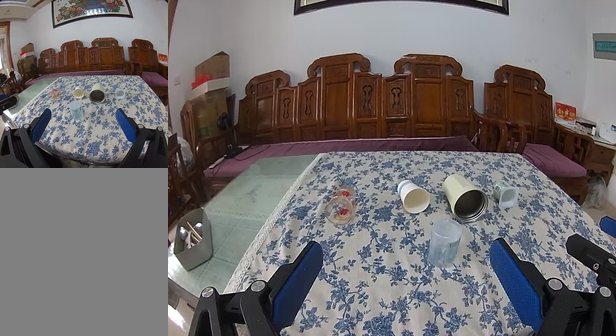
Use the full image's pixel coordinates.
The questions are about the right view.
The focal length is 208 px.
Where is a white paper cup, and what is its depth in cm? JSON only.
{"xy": [414, 197], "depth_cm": 52.5}
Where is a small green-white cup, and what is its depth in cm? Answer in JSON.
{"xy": [506, 194], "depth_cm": 54.4}
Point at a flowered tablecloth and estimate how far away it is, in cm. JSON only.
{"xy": [394, 291], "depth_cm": 33.2}
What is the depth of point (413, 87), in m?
1.47
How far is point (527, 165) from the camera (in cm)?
84.3
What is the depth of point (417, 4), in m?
1.21
